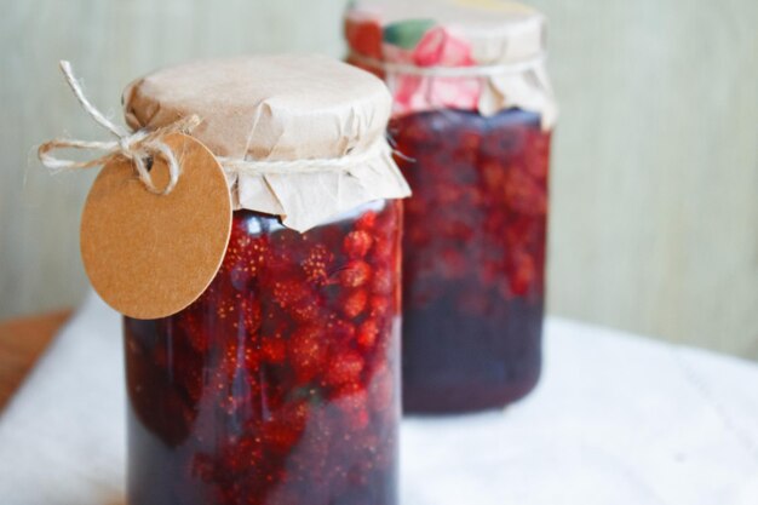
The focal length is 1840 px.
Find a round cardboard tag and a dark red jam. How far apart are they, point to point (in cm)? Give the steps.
Round cardboard tag: pixel (158, 233), depth ≈ 50.9 cm
Dark red jam: pixel (472, 257), depth ≈ 64.2 cm
Difference across the image ≈ 9.4 cm
Depth difference = 64.2 - 50.9 = 13.3 cm
Distance = √(difference across the image² + depth difference²) = √(9.4² + 13.3²) = 16.3 cm
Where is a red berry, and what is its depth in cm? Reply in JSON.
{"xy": [308, 351], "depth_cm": 51.9}
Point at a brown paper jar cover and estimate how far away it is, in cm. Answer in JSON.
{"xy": [281, 127], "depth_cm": 49.4}
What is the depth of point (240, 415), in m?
0.520
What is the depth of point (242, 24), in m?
0.844
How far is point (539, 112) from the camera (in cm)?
63.7
